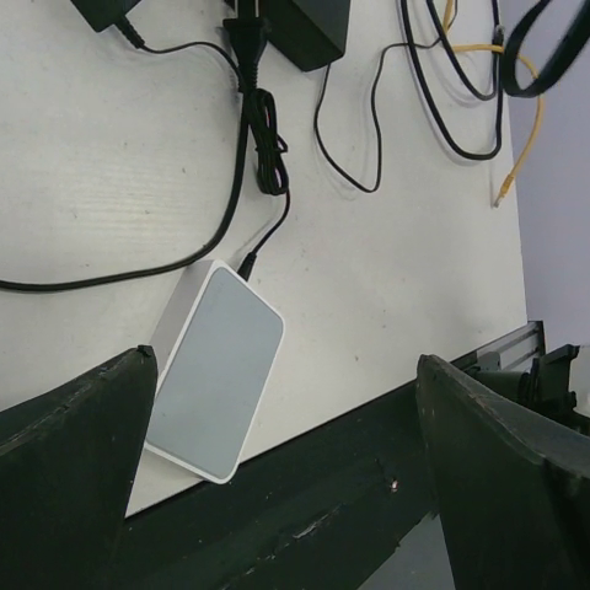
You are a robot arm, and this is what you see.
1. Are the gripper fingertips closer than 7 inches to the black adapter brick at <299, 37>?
nope
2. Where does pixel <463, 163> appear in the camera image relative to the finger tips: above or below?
above
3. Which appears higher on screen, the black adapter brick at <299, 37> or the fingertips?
the black adapter brick at <299, 37>
